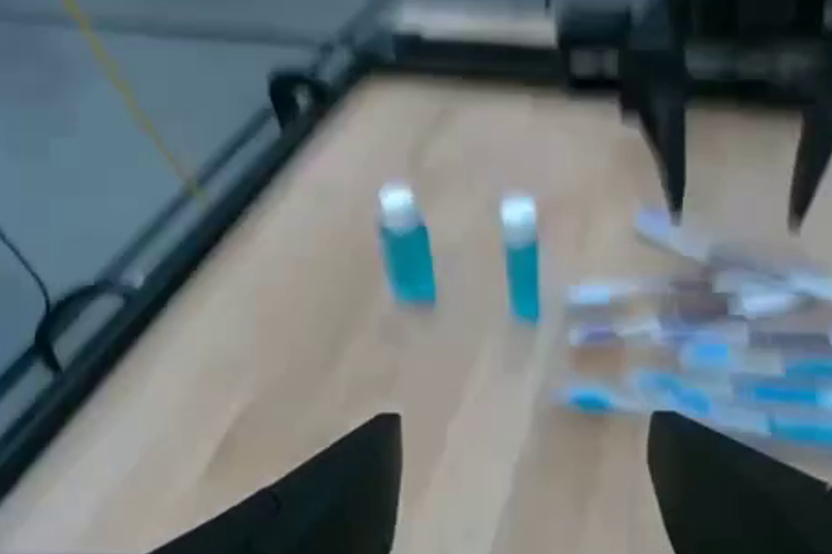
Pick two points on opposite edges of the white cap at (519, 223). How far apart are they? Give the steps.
True span: about 3.1 cm
Edge pixels: (519, 194), (519, 243)
Span in pixels = 243 - 194 = 49 px
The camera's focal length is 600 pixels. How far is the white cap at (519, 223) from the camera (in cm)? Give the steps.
Depth = focal length * true span / span in pixels = 600 * 3.1 / 49 = 38.0 cm
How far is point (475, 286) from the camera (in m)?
0.45
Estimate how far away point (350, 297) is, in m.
0.46
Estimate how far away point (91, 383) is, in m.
0.41
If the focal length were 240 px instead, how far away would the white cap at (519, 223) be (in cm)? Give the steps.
Depth = focal length * true span / span in pixels = 240 * 3.1 / 49 = 15.2 cm
